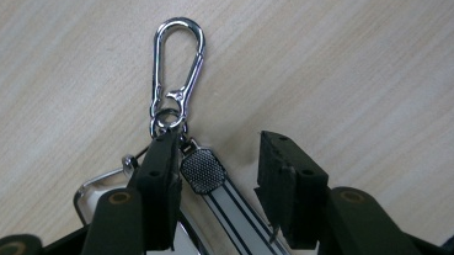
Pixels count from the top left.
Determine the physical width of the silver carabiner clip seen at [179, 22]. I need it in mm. 18
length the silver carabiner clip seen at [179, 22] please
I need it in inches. 1.8
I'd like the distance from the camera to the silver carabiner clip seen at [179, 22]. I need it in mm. 111
